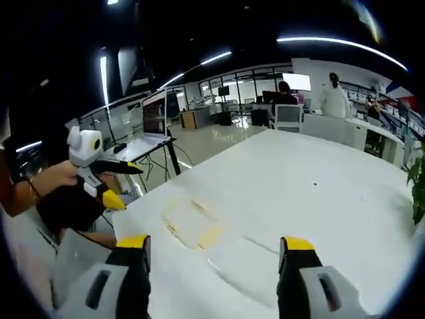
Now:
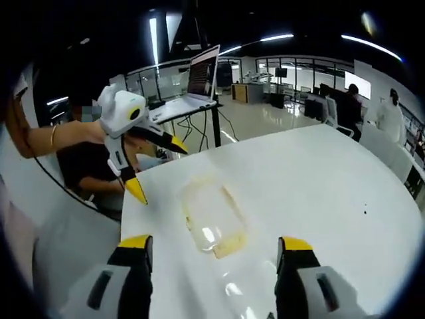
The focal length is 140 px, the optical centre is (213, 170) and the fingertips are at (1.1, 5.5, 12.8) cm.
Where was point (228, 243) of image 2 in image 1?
[209, 238]
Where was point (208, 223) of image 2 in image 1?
[189, 229]
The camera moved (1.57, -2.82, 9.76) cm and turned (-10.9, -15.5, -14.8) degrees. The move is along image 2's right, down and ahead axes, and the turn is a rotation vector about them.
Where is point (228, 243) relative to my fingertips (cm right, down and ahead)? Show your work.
Match in image 1: (209, 238)
Lens distortion: small
Corrected for the turn = (209, 238) rotated by (10.9, 15.5, 14.8) degrees = (233, 210)
Disparity in y = 210 − 243 = -33 px
Pixels from centre = 210 − 170 = 40 px
Depth = (focal length × move down − pixels from centre × move ahead) / disparity = (140 × (-2.82) − 40 × 9.76) / (-33) = (-394.8 − 390.4) / (-33) = -785.2 / (-33) = 23.8 cm
Right of the camera ≈ 2.9 cm
Down from the camera ≈ 13.9 cm
Offset = (right, down, depth) − fingertips = (2.9, 13.9, 23.8) − (1.1, 5.5, 12.8) = (1.8, 8.4, 11.0) cm
Between the fingers? no
